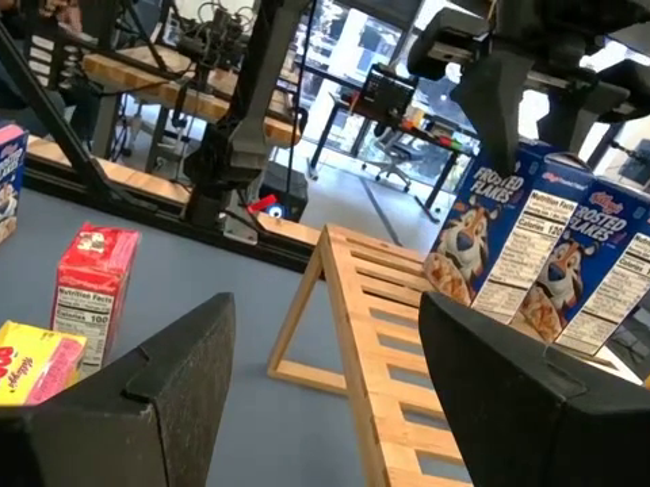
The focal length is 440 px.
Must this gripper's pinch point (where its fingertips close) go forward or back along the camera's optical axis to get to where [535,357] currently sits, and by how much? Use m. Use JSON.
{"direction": "back", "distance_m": 0.036}

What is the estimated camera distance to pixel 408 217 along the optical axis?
4.185 metres

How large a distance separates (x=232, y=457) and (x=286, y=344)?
0.117 meters

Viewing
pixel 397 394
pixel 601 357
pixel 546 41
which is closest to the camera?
pixel 397 394

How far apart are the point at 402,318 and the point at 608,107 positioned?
0.204 meters

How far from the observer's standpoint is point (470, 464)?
0.086m

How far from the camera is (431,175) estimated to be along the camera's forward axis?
4.834 m

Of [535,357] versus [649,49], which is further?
[649,49]

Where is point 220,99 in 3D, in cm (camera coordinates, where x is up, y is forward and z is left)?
(52.6, 158.7, 38.4)

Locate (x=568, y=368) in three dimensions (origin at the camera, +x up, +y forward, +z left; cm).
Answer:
(-1.9, 7.0, -3.7)

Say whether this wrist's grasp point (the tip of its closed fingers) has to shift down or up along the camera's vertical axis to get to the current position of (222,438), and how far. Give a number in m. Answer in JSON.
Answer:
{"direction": "down", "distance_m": 0.142}

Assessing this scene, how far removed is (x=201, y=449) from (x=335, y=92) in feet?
14.748

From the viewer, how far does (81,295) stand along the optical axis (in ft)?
0.937

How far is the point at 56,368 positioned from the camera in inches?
8.07

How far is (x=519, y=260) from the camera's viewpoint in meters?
0.300

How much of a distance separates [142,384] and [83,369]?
30.3cm

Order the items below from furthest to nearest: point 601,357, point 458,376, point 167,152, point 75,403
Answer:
point 167,152
point 601,357
point 458,376
point 75,403

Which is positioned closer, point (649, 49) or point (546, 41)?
point (546, 41)

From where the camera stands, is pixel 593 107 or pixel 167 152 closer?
pixel 593 107

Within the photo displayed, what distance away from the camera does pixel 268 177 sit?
2.202 m

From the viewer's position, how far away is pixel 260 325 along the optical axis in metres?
0.511

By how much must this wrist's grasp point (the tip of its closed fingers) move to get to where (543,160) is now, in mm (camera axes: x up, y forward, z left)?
(69, 167, -129)

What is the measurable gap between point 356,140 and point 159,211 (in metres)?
4.118

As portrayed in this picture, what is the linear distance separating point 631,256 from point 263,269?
1.415 ft

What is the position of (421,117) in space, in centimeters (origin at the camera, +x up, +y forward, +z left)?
(123.6, 436.7, -93.5)

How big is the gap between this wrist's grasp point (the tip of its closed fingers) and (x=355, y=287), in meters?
0.199

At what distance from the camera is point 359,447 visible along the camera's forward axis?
7.90 inches
